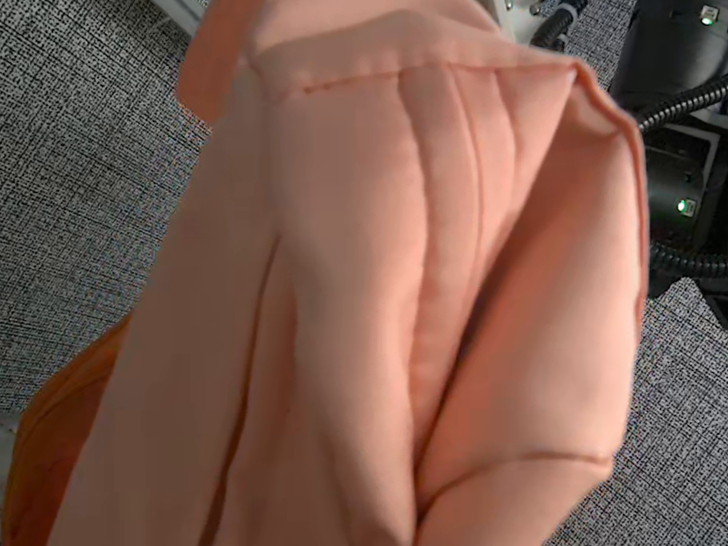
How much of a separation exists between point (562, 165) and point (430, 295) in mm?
27

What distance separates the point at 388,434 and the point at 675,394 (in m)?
0.693

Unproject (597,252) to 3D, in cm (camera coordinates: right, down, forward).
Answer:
(3.3, -0.3, 8.3)

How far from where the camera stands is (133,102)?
643 millimetres

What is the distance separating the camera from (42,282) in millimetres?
665

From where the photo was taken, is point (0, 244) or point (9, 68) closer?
point (9, 68)

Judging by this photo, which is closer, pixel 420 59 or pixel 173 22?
pixel 420 59

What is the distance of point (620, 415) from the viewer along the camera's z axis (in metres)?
0.079

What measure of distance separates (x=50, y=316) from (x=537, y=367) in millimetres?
722

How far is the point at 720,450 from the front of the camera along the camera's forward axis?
63.3cm

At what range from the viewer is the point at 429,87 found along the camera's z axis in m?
0.084

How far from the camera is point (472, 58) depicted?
0.280 feet

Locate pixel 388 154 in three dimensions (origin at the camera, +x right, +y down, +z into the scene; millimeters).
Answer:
(4, -15, 83)

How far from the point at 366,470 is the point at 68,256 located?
680mm

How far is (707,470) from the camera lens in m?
0.634

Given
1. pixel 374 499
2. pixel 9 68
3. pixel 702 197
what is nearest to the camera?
pixel 374 499

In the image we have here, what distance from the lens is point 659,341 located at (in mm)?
682
